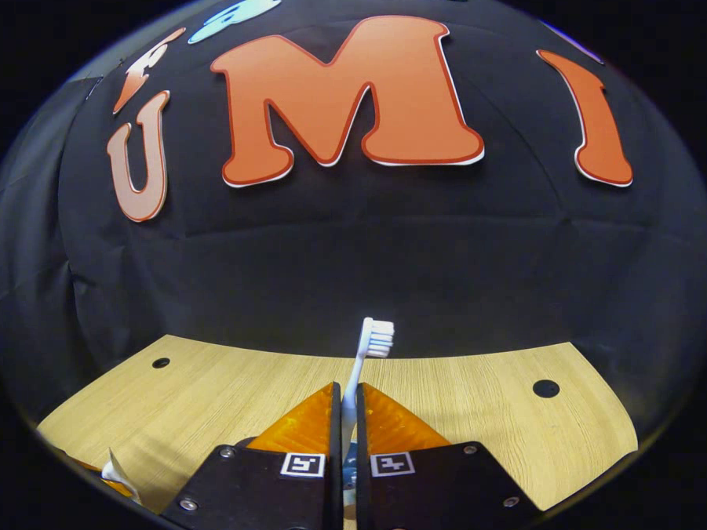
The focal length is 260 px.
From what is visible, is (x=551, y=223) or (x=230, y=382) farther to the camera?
(x=230, y=382)

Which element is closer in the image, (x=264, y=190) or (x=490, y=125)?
(x=490, y=125)

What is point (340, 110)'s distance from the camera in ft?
0.879

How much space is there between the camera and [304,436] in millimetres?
77

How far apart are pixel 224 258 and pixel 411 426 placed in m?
0.421

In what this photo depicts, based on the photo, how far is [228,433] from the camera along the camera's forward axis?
0.262 metres

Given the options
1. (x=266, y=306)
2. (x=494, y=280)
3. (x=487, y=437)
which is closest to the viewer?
(x=487, y=437)

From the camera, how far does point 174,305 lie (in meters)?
0.493

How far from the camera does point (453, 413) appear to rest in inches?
11.33

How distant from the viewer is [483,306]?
366 millimetres

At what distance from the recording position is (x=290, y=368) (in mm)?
441

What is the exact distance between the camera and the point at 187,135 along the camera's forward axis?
304 mm

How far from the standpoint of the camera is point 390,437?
0.077m

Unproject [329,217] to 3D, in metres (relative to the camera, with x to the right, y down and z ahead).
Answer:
(-0.033, -0.075, 0.344)

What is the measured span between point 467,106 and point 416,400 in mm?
480

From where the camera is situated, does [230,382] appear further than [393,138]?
Yes

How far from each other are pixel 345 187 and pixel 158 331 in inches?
28.01

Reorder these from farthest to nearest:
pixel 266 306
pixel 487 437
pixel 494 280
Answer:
pixel 266 306 → pixel 494 280 → pixel 487 437

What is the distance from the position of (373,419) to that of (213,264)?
42.8 cm

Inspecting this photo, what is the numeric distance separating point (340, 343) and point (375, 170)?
0.343 meters

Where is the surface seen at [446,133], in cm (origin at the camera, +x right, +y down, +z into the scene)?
(11.6, -18.7, 26.0)

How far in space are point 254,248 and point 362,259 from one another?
0.177 meters

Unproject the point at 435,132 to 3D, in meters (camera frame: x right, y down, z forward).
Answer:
(0.102, -0.187, 0.262)
